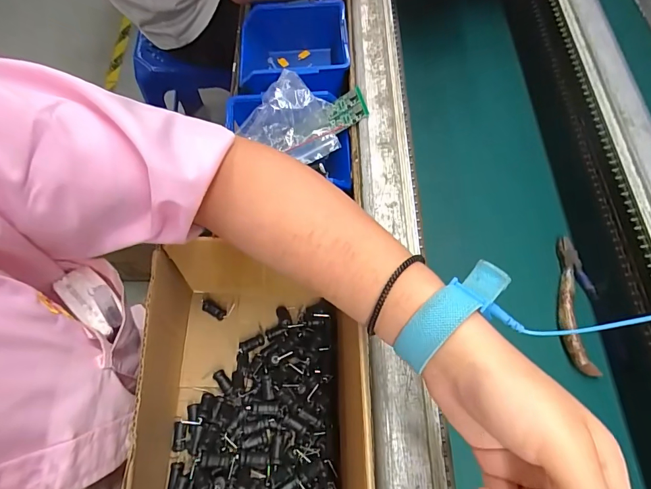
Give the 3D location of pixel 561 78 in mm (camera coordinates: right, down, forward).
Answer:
(296, -208, 493)

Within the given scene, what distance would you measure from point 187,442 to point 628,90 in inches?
21.99

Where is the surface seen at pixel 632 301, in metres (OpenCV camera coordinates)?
(0.297, 0.055, 0.385)

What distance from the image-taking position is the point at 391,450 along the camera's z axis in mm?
298

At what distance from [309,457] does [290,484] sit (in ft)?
0.08

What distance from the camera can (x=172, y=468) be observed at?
12.83 inches

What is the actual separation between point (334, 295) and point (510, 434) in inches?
4.39

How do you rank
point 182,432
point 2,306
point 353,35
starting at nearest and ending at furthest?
1. point 2,306
2. point 182,432
3. point 353,35

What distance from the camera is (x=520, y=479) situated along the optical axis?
21.4cm

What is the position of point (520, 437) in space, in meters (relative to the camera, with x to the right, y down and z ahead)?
(0.085, 0.085, 0.176)

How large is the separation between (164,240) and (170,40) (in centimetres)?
65.2

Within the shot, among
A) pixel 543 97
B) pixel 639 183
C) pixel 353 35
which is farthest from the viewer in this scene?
pixel 543 97

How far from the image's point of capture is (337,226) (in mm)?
236

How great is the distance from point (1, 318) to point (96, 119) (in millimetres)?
109

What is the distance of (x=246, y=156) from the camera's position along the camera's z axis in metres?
0.25

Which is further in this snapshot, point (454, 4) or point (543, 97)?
point (454, 4)

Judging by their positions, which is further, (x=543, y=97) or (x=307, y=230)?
(x=543, y=97)

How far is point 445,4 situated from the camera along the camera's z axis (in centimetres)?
59.3

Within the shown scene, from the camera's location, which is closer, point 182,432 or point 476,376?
point 476,376

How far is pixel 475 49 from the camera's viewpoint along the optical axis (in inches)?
24.37

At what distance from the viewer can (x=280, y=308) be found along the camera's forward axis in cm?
39.2

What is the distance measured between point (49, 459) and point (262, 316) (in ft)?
0.68

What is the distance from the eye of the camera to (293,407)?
340 mm
